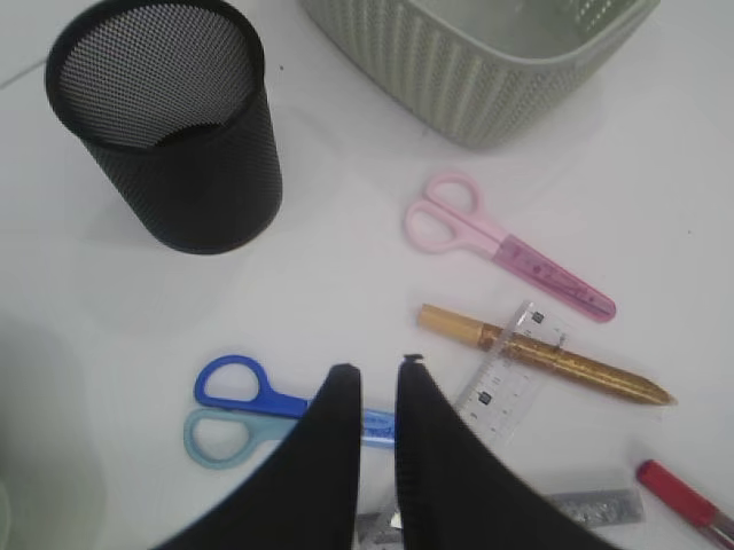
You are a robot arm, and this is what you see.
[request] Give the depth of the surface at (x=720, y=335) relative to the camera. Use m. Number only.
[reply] 0.292
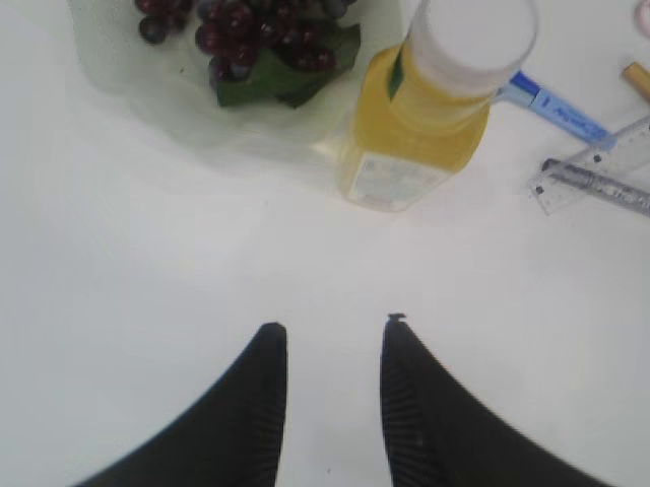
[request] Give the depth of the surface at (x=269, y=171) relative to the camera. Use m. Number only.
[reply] 0.356
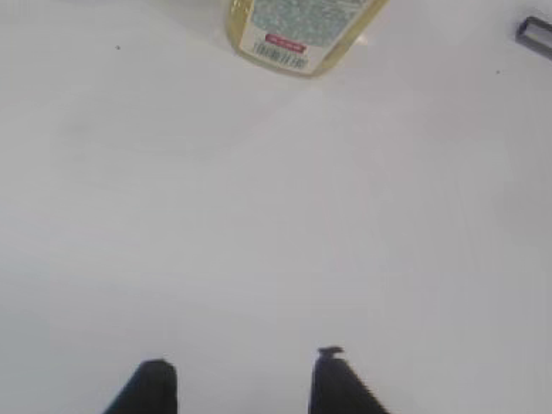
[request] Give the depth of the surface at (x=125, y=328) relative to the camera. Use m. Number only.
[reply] 0.315
